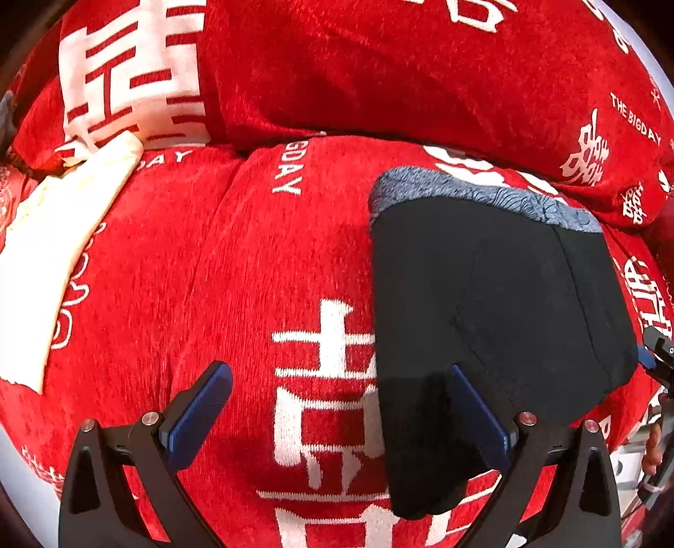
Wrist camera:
* **depth reading for the spot at pixel (455, 410):** 10 cm
* **the spot at pixel (475, 464) compared to the spot at pixel (327, 404), nearer:** The spot at pixel (475, 464)
* **distance the spot at pixel (475, 464) to the spot at pixel (492, 458):** 4 cm
* **more distant of the spot at pixel (492, 458) / the spot at pixel (302, 198):** The spot at pixel (302, 198)
* **the spot at pixel (302, 198) to the spot at pixel (164, 208) straight line:** 17 cm
